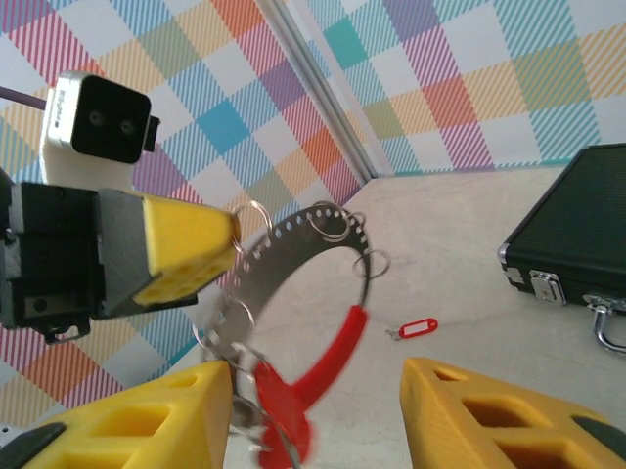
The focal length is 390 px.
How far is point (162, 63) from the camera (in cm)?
72.9
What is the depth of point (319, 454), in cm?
40.3
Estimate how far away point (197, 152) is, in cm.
77.7
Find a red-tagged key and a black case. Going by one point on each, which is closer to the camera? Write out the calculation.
Red-tagged key: at (424, 326), depth ≈ 46.3 cm
Black case: at (563, 256), depth ≈ 35.3 cm
Depths: 35.3 < 46.3
Closer to the camera: black case
